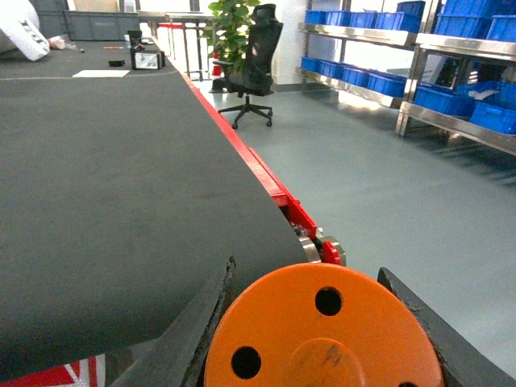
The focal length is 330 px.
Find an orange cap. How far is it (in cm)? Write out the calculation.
Pixel: (322, 339)
Opposite edges: (219, 324), (419, 324)
Span in the image = 419 - 219 = 200 px
Physical span ≈ 4.0 cm
Distance from the camera = focal length · physical span / span in the image = 330 · 4.0 / 200 = 6.6 cm
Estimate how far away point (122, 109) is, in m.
1.011
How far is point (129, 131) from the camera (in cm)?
85.4
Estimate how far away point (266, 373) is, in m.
0.063
